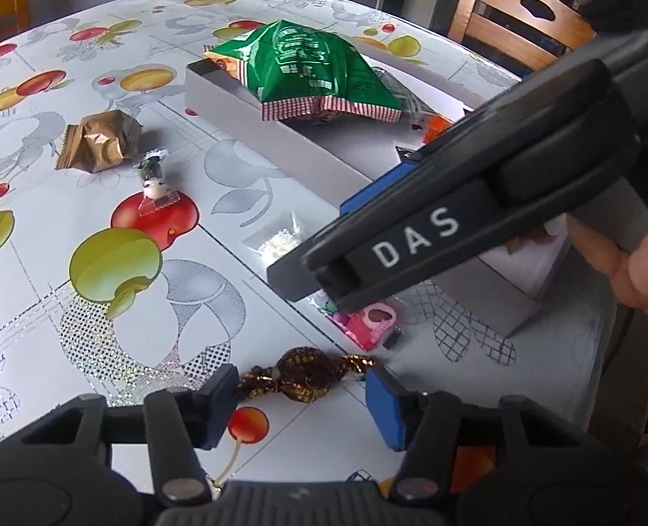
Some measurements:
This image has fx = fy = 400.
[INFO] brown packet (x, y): [98, 140]
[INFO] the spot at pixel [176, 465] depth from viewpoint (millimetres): 63
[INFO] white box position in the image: [237, 106]
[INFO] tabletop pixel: [25, 253]
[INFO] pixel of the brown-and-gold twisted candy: [306, 374]
